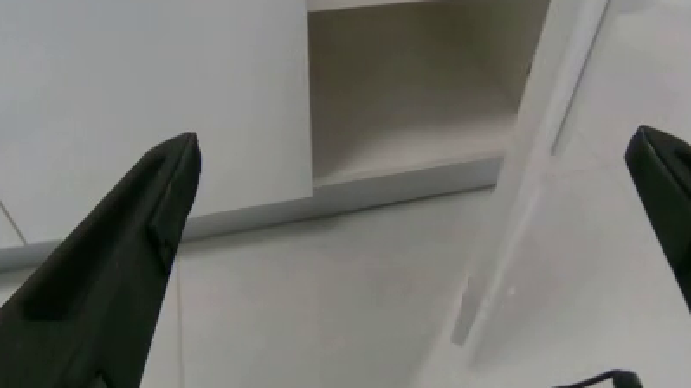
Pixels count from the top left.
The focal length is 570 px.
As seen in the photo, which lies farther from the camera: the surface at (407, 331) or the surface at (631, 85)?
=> The surface at (631, 85).
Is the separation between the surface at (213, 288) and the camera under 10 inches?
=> No.
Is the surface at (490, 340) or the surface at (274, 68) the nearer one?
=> The surface at (274, 68).
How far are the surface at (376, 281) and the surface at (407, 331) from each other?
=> Approx. 3.4 inches.
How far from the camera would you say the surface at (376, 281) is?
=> Approx. 31.6 inches.
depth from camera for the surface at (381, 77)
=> Approx. 34.5 inches.
